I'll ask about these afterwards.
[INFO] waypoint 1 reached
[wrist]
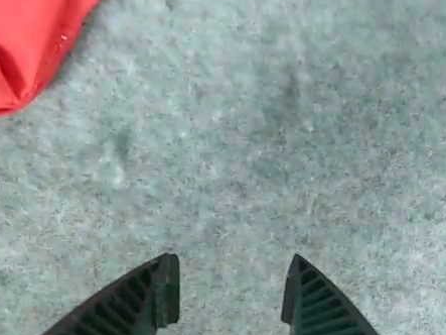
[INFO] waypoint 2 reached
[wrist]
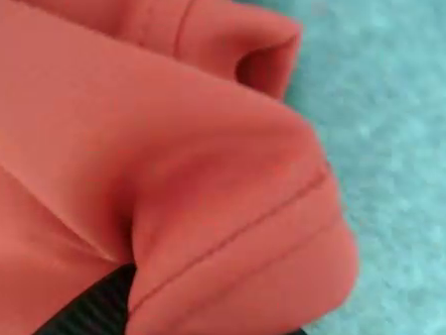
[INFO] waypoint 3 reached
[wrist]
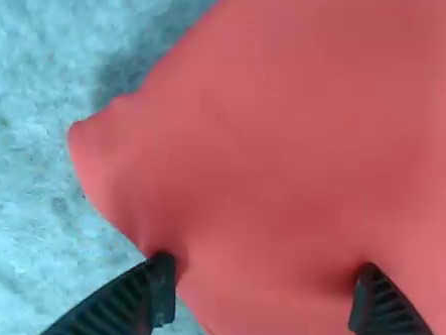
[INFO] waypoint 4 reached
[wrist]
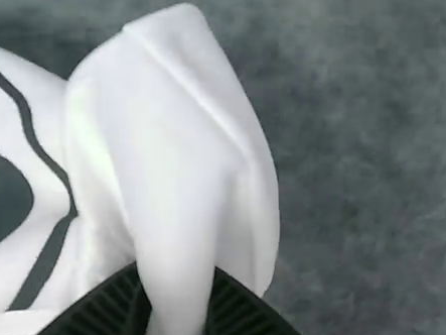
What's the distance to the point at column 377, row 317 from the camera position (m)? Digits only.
0.207

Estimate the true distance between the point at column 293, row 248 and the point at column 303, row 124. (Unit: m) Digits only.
0.055

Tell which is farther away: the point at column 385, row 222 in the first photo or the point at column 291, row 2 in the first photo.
point at column 385, row 222 in the first photo

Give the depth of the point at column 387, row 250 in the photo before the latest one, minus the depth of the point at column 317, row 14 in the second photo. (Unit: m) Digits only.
0.027

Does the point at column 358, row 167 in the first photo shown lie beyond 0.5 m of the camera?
Nope.

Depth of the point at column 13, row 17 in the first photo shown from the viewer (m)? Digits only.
0.141

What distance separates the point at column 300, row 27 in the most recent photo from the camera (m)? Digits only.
0.203

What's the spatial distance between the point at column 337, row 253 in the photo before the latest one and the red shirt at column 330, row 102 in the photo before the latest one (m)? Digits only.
0.043

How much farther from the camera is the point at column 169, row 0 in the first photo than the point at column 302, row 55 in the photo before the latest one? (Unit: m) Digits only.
0.056

